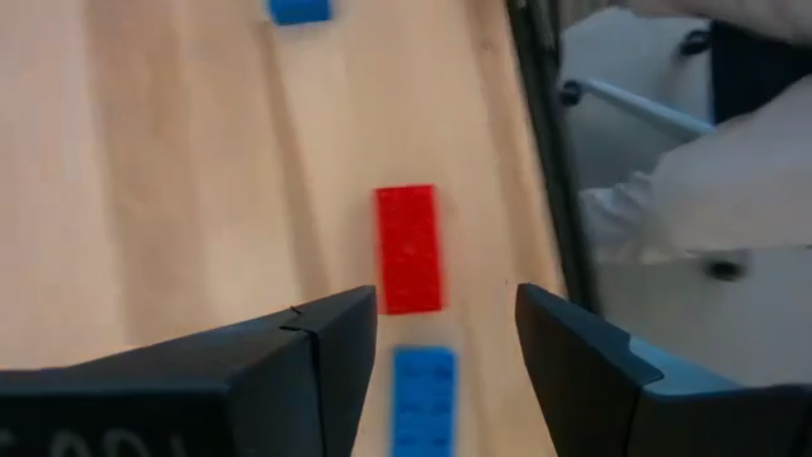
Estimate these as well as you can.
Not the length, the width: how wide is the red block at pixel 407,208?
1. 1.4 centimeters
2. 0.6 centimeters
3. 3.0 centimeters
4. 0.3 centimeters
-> 3.
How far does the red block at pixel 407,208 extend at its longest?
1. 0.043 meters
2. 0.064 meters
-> 2.
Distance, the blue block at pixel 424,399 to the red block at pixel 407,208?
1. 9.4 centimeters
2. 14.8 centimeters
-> 1.
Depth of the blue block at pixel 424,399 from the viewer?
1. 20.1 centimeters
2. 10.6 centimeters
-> 1.
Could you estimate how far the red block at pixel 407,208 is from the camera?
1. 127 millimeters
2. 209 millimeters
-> 2.
